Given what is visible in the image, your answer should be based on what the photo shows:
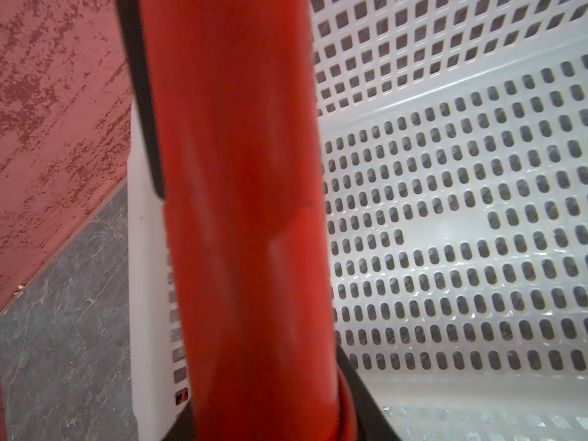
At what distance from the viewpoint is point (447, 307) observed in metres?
0.173

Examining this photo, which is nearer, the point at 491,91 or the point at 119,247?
the point at 491,91

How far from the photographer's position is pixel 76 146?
0.875 feet

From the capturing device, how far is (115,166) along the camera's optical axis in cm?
31.8

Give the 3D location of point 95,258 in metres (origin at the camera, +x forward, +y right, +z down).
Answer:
(0.311, -0.261, 0.047)

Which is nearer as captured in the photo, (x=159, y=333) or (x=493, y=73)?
(x=159, y=333)

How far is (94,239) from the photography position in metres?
0.317

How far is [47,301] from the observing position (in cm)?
33.8

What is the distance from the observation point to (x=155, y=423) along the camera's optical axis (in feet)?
0.407

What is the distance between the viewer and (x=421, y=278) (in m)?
0.181

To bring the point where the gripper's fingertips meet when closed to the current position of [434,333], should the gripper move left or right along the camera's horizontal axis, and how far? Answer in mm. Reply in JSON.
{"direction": "right", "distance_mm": 100}

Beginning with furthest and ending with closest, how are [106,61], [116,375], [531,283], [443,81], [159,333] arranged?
[116,375]
[106,61]
[443,81]
[531,283]
[159,333]

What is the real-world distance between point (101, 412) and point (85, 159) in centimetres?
28.1

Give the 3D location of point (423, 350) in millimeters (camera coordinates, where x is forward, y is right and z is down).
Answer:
(174, 88, 83)

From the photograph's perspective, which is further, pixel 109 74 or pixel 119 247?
pixel 119 247

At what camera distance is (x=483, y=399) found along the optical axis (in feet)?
0.514

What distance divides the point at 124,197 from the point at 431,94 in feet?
1.118

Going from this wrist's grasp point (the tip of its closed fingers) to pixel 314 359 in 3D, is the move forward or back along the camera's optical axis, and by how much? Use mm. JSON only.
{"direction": "back", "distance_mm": 49}

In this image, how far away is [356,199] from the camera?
200 millimetres

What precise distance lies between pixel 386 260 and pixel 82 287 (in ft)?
1.230

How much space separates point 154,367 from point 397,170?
199mm

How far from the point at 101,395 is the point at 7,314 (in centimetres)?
25.6

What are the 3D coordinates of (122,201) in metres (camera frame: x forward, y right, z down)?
(0.303, -0.219, -0.023)

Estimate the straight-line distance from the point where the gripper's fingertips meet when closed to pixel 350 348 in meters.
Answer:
0.112

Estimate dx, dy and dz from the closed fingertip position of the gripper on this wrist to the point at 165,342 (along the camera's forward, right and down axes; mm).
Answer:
(39, -66, 14)

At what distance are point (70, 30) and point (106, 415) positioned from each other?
0.367 meters

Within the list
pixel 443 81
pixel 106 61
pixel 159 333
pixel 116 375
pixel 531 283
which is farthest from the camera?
pixel 116 375
